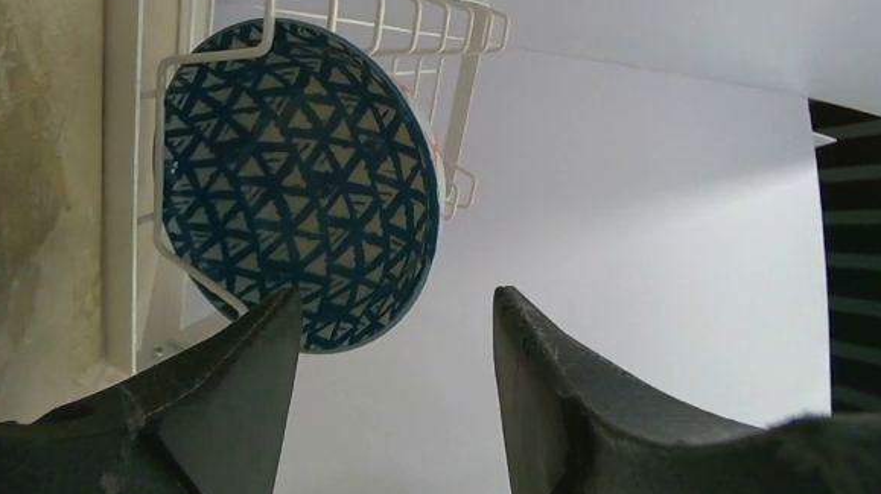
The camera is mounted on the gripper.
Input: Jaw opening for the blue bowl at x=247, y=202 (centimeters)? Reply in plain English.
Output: About 11.2 centimetres, judging by the image.
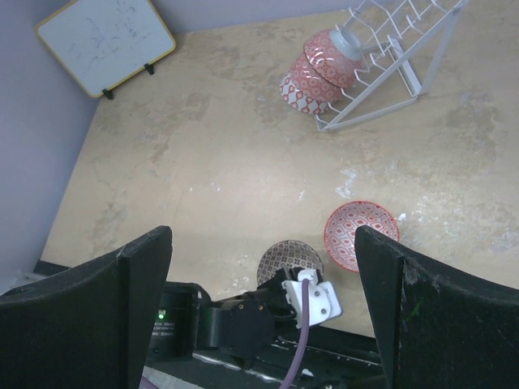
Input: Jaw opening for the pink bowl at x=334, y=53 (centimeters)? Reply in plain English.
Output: About 8.8 centimetres, judging by the image.
